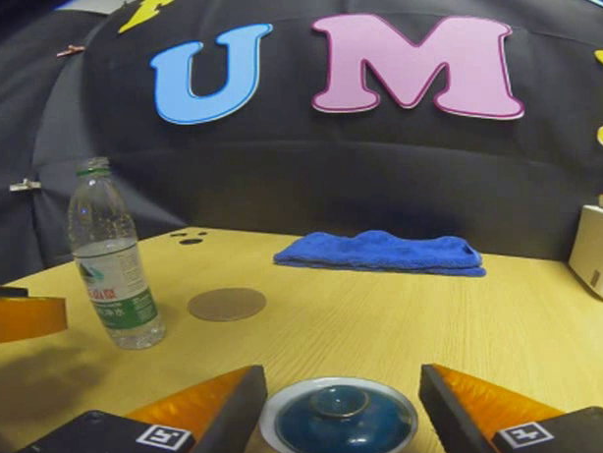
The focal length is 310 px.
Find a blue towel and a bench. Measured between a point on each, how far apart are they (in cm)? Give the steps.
Blue towel: pixel (379, 253), depth ≈ 57.8 cm
Bench: pixel (517, 341), depth ≈ 30.3 cm
Gap in the image plane ≈ 17.4 cm
Depth gap = 57.8 - 30.3 = 27.5 cm
Straight-line distance = sqrt(gap in the image plane^2 + depth gap^2) = sqrt(17.4^2 + 27.5^2) = 32.5 cm
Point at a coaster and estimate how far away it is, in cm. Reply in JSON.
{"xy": [228, 304], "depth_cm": 39.3}
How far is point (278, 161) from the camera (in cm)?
64.8
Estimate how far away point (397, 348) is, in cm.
30.4
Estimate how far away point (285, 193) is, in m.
0.69
